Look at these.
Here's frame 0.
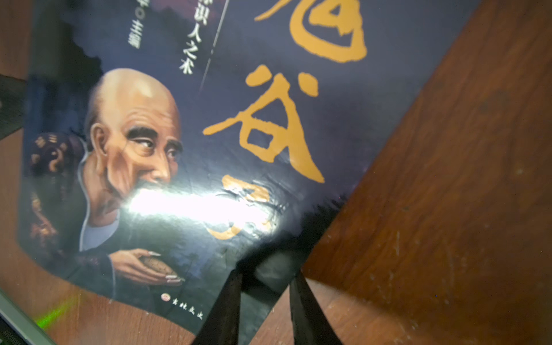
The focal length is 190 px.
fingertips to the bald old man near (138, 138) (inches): 3.5
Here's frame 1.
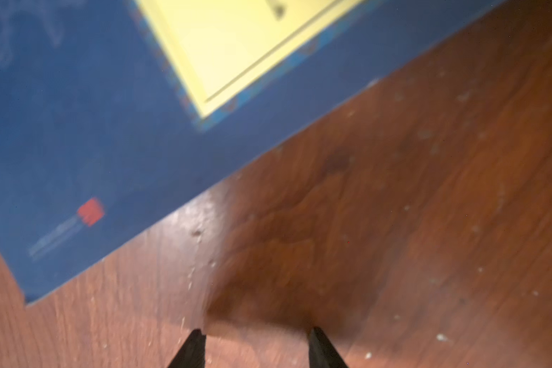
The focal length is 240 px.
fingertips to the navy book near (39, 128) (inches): 4.0
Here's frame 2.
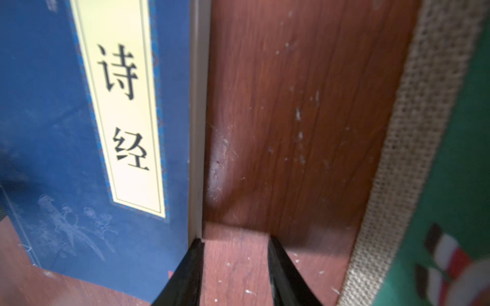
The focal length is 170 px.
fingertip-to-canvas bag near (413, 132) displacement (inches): right: 2.5 / up: 2.6 / back: 0.1
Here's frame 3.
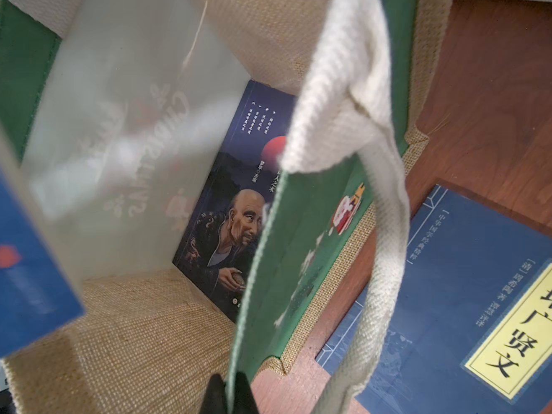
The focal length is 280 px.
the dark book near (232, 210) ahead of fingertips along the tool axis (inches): 8.9
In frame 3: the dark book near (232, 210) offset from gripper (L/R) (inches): left: 0.2
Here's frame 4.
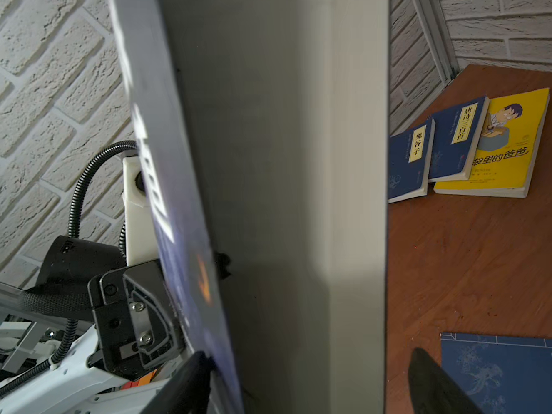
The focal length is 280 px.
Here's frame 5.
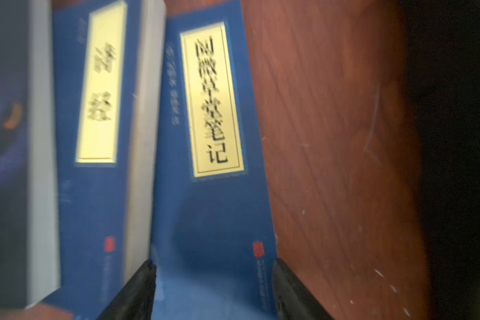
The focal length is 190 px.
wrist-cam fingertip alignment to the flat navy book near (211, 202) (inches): left: 0.2 / up: 0.8
